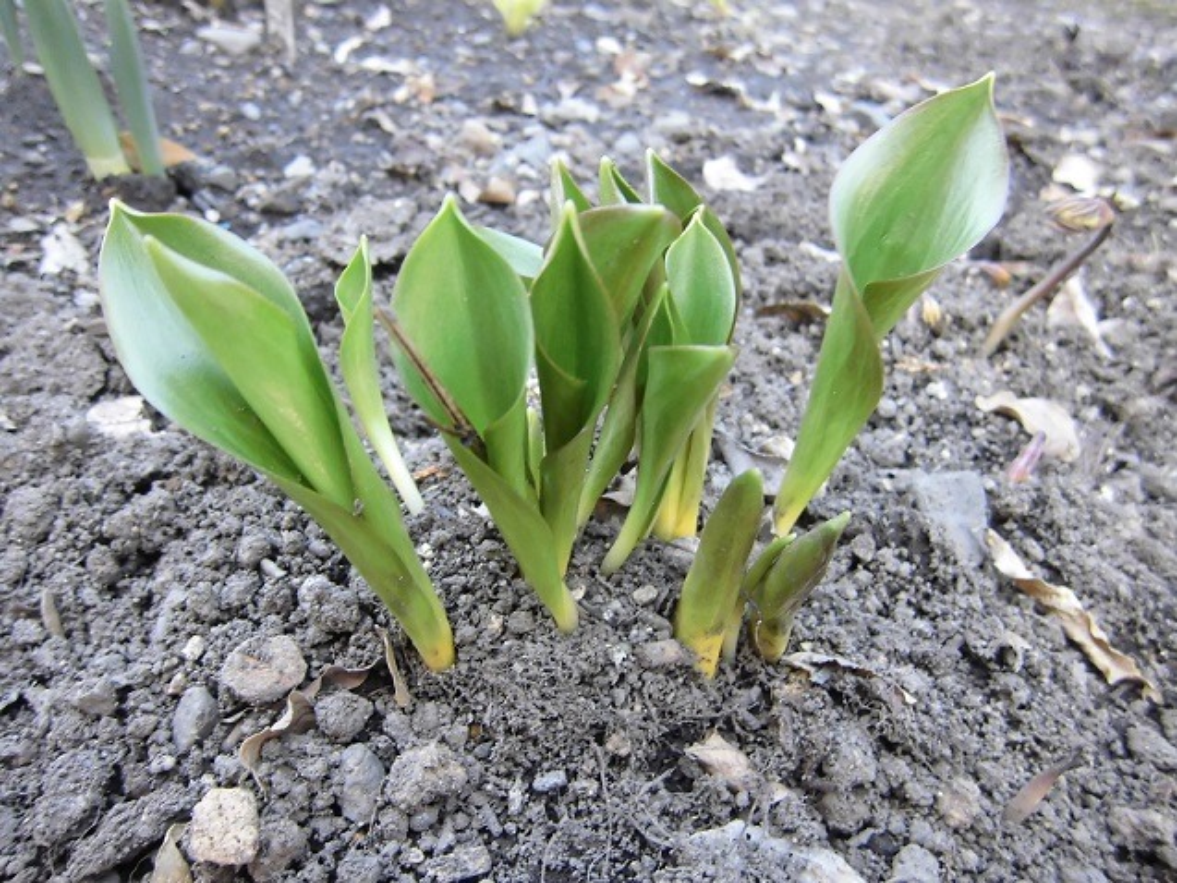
1. Work out how far the gray stone at pixel (952,510) is from the camera's viewpoint.
[A] 532 mm [B] 120 mm [C] 324 mm [D] 198 mm
[C]
2. How much distance lies between the twig on soil at pixel (1050,281) and the dry leaf fragment at pixel (1070,617), point to point?
[A] 106 mm [B] 65 mm [C] 40 mm
[A]
3. Tell me how far into the scene the point at (143,346) sits, measured from the camera.
[A] 229 mm [B] 163 mm
[A]
